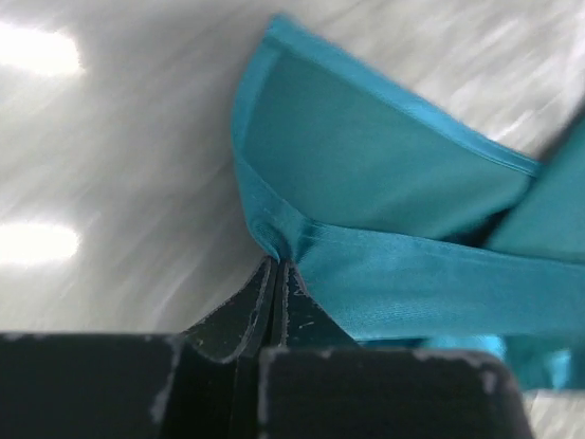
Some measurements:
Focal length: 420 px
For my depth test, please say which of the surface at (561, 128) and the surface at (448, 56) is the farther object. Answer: surface at (561, 128)
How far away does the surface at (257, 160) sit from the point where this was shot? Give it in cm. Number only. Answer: 16.1
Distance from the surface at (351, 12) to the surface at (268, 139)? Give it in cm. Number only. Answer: 5.7
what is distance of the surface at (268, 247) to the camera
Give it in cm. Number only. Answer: 16.6
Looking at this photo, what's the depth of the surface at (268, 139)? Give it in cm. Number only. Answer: 15.9
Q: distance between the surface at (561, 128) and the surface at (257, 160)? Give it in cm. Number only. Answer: 16.0
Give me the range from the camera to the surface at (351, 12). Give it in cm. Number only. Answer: 15.4
